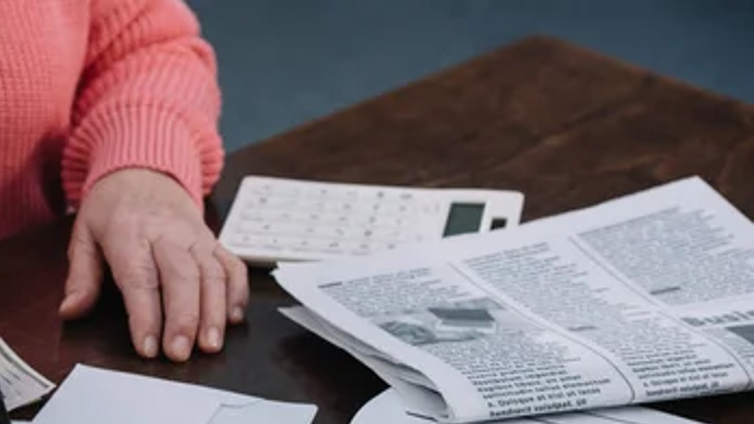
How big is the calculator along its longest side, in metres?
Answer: 0.18 m
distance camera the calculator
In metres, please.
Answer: 1.50 m
